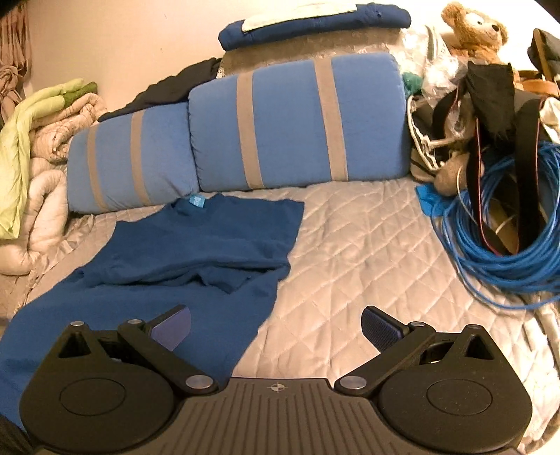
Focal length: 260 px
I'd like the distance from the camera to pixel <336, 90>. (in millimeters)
532 mm from the camera.
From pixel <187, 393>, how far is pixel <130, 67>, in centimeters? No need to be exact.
About 133 cm.
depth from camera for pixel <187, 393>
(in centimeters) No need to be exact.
The camera is 5 cm from pixel <187, 393>.
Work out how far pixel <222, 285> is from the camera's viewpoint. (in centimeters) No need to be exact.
It's 39 cm away.
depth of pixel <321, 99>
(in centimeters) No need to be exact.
Pixel <321, 99> sits about 55 cm away.
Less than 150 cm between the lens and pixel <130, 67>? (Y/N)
Y
